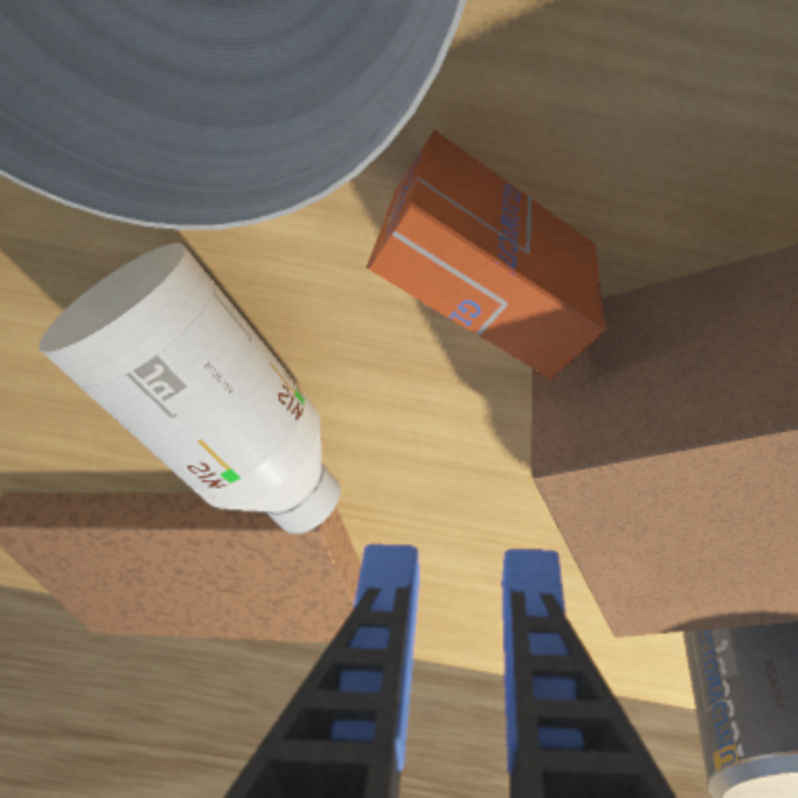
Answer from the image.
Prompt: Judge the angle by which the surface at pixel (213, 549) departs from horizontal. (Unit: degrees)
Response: Around 0 degrees

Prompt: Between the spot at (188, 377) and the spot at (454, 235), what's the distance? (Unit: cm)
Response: Around 10.0 centimeters

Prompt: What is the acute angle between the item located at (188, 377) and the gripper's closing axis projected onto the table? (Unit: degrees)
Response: Around 65 degrees

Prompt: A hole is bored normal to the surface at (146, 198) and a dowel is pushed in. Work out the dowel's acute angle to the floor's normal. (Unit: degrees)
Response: Around 86 degrees

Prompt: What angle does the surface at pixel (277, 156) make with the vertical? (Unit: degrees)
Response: Around 24 degrees

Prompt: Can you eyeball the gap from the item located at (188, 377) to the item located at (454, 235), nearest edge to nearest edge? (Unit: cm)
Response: Around 6.5 centimeters

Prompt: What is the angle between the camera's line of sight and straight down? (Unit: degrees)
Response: Around 45 degrees

